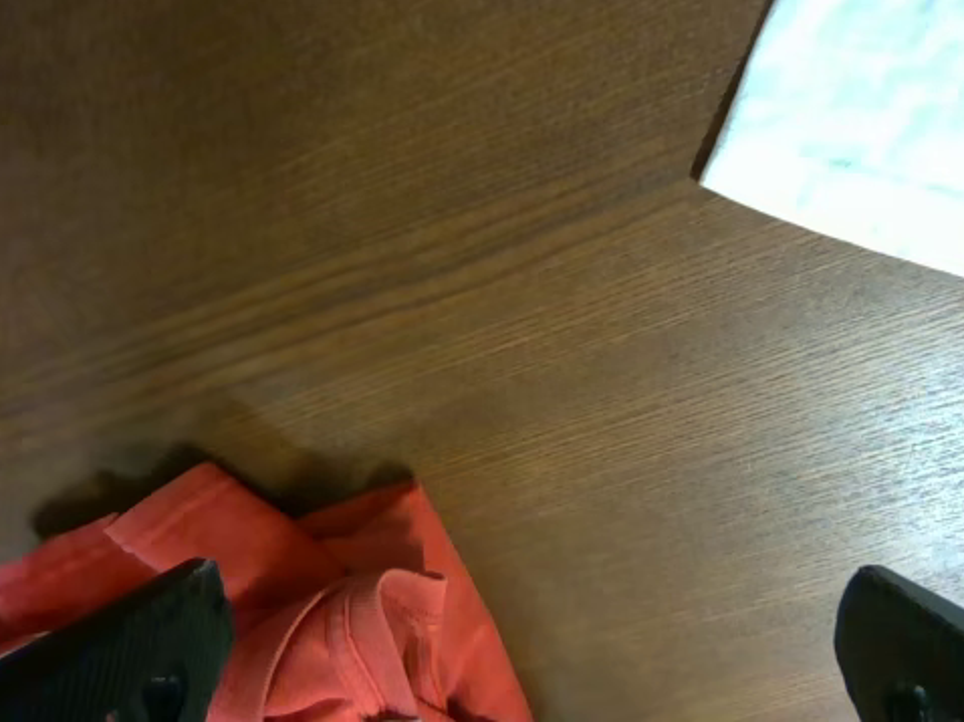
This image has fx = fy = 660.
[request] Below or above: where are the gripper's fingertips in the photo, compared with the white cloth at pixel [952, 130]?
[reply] below
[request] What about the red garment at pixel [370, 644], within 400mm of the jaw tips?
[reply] yes
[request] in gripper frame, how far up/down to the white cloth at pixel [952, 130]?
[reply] up 49mm
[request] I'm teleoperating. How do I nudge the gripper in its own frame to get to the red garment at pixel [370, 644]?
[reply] left 61mm, down 126mm, forward 103mm
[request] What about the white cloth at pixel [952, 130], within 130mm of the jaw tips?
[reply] no
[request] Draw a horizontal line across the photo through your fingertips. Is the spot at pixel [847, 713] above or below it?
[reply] below
